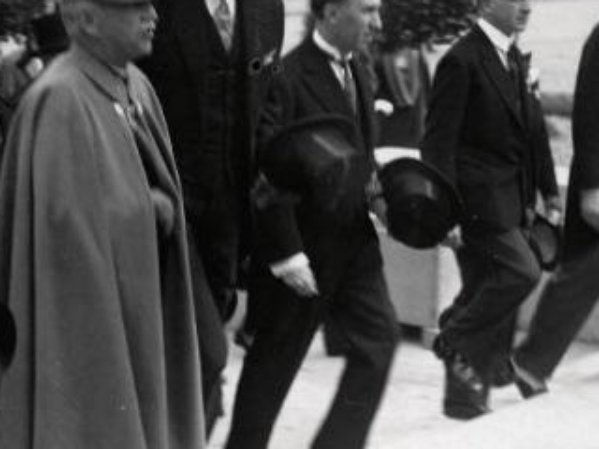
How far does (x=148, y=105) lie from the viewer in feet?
17.0

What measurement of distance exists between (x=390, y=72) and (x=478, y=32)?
5574 mm

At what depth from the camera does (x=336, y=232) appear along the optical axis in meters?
6.68

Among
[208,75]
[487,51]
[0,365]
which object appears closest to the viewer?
[0,365]

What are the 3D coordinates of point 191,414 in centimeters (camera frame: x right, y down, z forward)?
(-26, 46, 514)

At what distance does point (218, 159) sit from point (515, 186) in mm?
1729

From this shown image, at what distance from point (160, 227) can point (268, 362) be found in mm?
1582

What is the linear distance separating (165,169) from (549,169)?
2984 millimetres

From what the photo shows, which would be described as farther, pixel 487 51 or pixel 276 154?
pixel 487 51

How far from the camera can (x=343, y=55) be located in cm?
673

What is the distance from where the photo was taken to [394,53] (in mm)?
13278

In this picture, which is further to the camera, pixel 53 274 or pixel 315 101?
pixel 315 101

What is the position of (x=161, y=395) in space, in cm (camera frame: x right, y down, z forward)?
(-32, 40, 497)

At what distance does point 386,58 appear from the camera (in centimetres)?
1321

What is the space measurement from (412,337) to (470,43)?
285 centimetres

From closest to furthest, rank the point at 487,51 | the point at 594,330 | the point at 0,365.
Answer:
the point at 0,365 → the point at 487,51 → the point at 594,330

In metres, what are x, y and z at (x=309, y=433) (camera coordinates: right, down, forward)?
(0.04, 0.82, 8.28)

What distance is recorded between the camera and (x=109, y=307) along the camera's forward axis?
484 centimetres

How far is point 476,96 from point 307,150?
1381mm

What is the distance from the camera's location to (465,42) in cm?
760

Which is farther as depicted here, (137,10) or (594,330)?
(594,330)

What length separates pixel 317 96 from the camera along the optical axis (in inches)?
260

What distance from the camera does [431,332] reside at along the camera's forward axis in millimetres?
10000
